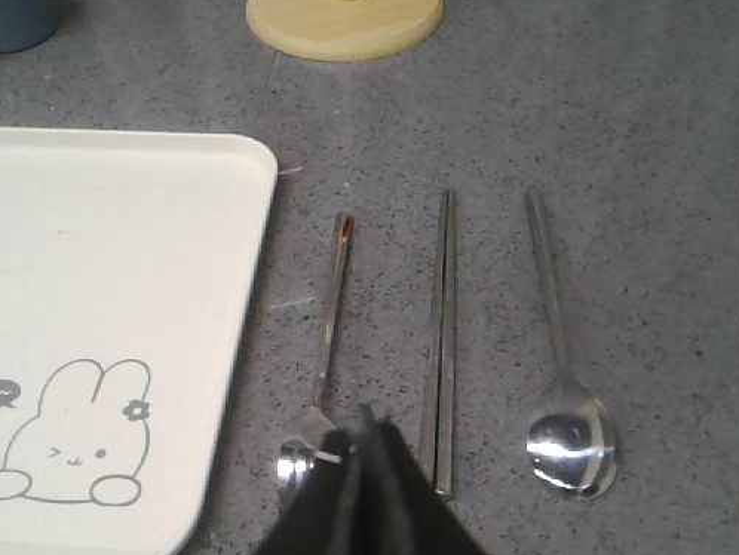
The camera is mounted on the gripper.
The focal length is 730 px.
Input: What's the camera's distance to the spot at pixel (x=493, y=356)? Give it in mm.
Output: 339
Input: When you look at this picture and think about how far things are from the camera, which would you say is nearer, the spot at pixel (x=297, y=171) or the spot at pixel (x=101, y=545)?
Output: spot at pixel (x=101, y=545)
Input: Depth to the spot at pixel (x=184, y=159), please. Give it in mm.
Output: 437
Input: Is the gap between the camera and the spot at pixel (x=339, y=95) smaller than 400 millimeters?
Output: nope
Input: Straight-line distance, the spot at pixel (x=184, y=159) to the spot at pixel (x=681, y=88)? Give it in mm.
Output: 320
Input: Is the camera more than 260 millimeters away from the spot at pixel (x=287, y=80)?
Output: yep
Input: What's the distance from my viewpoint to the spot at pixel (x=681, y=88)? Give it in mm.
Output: 482
